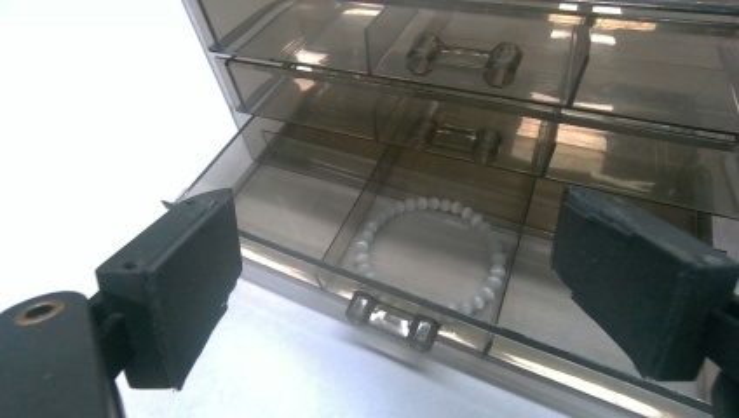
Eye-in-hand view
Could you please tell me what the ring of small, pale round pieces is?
It is a beaded bracelet.
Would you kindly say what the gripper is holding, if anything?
Nothing; it is empty
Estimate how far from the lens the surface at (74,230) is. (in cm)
Approximately 20.3 cm
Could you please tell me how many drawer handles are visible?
Three handles
